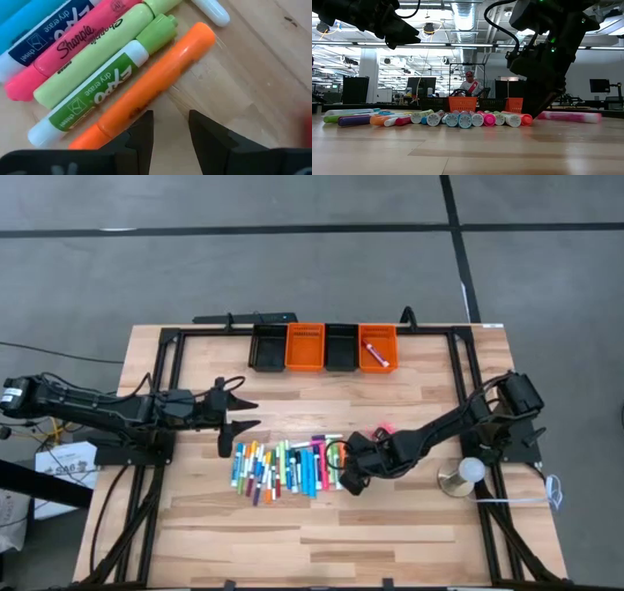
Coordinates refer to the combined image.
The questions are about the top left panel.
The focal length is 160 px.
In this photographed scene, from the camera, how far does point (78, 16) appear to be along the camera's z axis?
0.357 feet

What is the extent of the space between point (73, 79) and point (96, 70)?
15 millimetres

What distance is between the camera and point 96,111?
11.3 cm

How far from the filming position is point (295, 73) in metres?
0.107

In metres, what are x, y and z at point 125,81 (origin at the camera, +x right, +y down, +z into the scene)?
(-0.022, -0.004, 0.113)

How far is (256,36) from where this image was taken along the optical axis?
111 millimetres

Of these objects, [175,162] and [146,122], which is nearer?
[146,122]

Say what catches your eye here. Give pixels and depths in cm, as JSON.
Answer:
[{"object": "green marker", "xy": [92, 99], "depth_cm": 10.1}, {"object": "orange marker", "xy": [145, 87], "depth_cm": 9.7}, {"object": "pink marker", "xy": [73, 46], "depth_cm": 10.5}]

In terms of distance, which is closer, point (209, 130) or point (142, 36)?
point (209, 130)

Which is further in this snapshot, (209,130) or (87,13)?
(87,13)

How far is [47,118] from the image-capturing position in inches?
3.91

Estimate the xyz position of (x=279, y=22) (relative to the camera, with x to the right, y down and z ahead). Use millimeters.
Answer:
(87, -46, 110)

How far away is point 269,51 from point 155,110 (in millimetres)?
90

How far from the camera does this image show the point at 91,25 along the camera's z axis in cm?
10.3

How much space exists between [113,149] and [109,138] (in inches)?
1.81

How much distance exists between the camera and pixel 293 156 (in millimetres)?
35

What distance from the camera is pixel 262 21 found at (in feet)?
0.365
